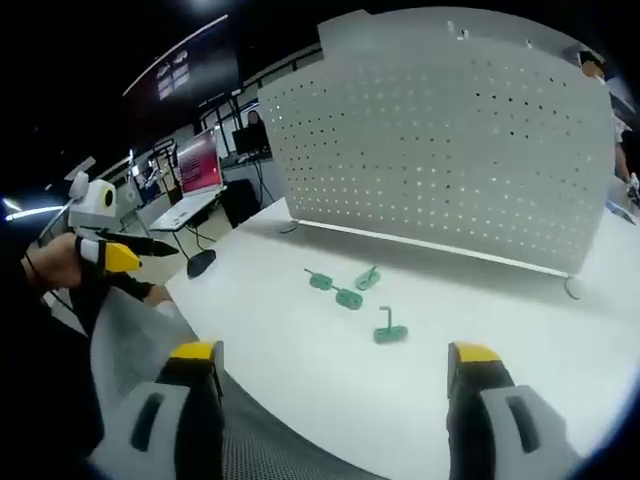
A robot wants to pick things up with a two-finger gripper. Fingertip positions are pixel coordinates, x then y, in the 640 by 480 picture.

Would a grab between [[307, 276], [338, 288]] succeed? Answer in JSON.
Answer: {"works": true}

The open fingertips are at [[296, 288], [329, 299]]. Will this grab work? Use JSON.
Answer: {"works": false, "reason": "misses"}

